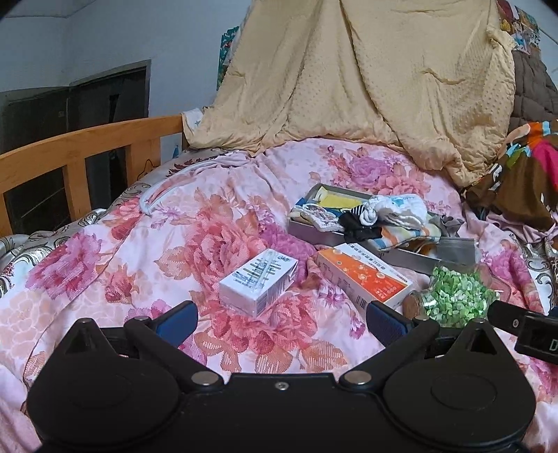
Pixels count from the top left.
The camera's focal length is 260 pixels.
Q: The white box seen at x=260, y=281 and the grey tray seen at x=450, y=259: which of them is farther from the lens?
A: the grey tray
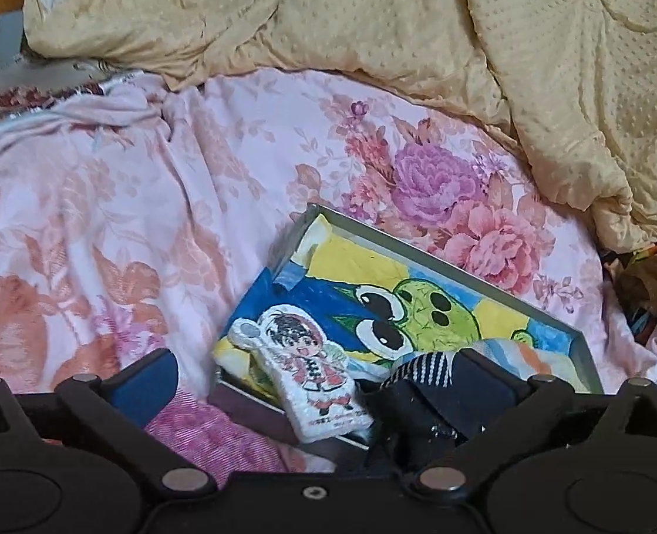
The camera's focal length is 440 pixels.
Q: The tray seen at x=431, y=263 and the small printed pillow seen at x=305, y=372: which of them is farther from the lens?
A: the tray
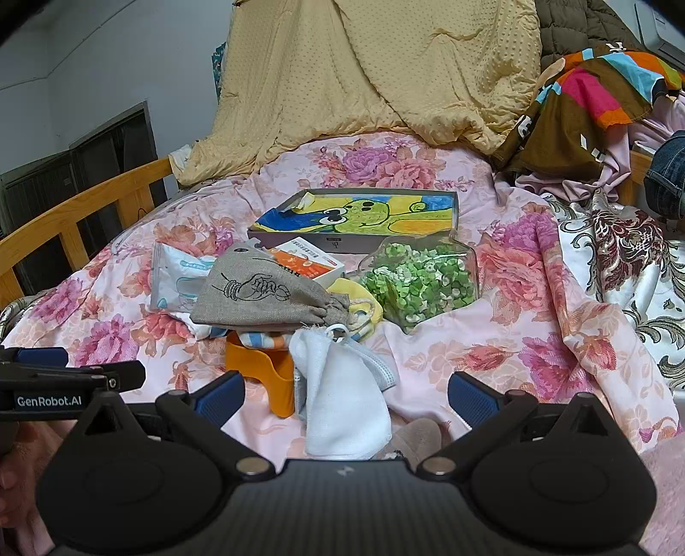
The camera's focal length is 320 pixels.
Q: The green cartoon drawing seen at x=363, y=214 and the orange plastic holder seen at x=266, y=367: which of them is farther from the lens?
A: the green cartoon drawing
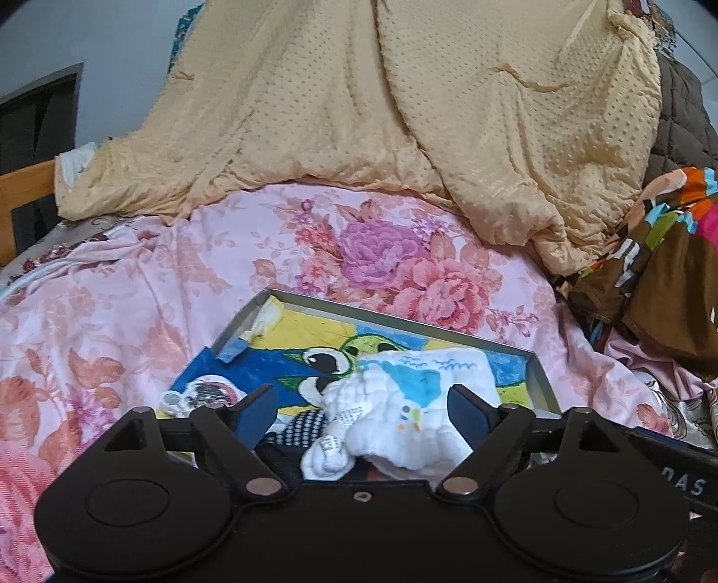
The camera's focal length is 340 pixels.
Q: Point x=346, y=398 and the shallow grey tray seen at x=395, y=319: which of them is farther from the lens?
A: the shallow grey tray seen at x=395, y=319
